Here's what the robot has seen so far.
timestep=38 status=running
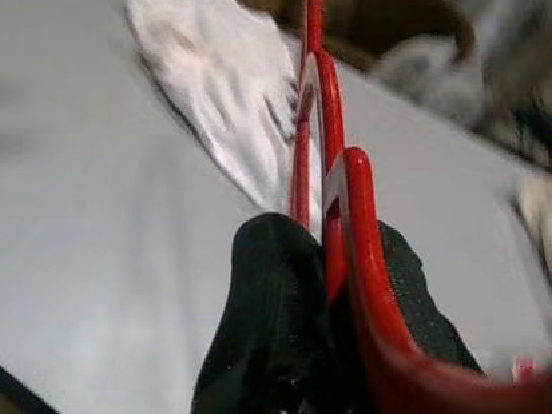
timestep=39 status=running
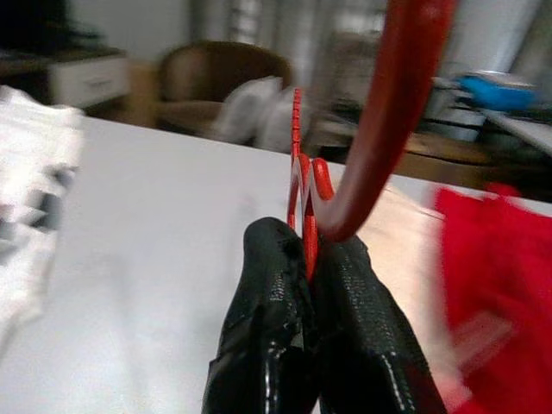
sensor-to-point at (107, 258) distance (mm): 291
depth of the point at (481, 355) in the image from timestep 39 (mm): 183
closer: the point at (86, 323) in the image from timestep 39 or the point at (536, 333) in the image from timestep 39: point at (536, 333) in the image from timestep 39
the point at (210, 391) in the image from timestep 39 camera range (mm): 61
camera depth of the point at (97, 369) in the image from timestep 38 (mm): 254
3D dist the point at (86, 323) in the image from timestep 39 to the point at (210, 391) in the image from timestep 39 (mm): 212
